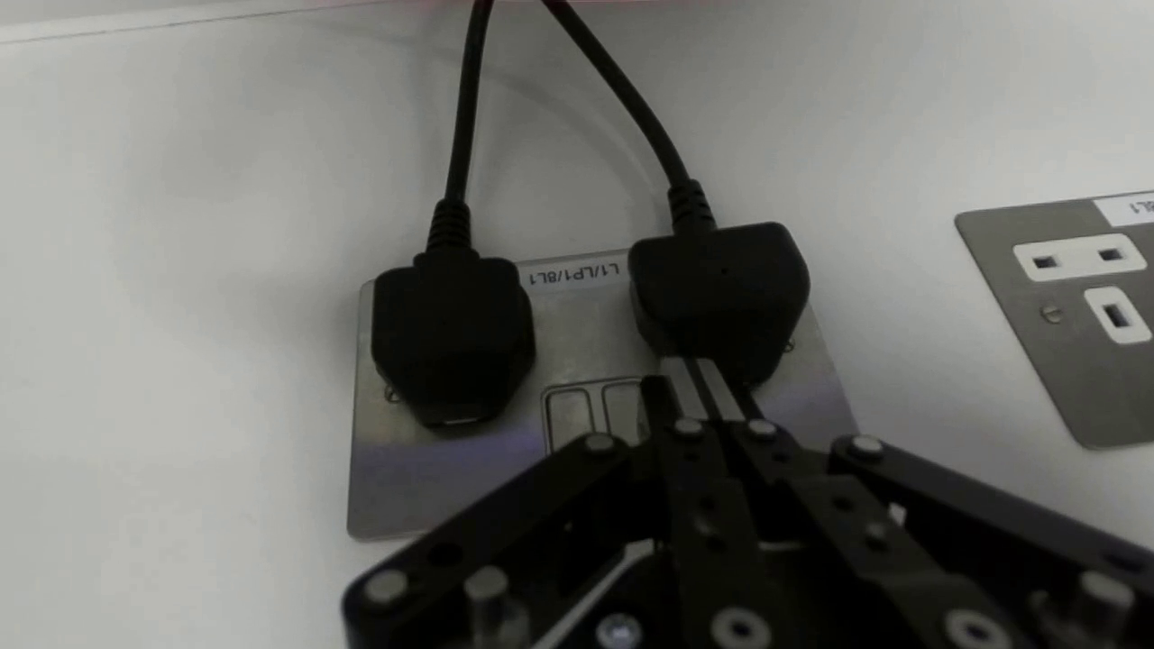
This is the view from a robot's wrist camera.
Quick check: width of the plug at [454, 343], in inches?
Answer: 2.0in
